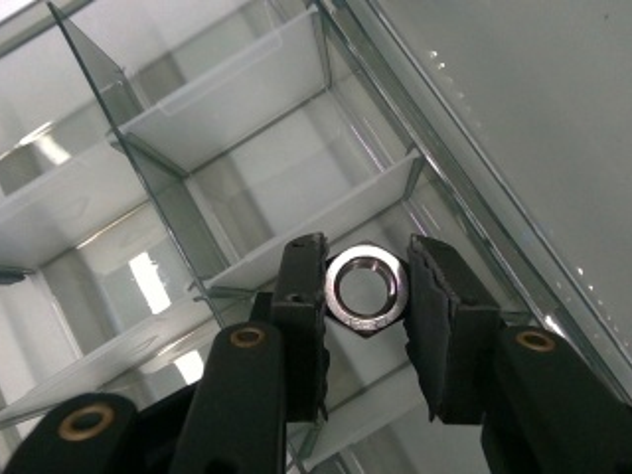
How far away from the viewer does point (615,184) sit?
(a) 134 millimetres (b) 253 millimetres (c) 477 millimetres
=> (a) 134 millimetres
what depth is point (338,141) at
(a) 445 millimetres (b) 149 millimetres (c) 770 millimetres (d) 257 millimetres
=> (b) 149 millimetres
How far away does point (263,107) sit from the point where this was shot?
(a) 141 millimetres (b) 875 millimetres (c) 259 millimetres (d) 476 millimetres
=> (a) 141 millimetres
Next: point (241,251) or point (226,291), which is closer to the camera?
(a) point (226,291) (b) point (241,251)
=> (a) point (226,291)
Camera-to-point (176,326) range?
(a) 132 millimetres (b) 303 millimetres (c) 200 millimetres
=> (a) 132 millimetres
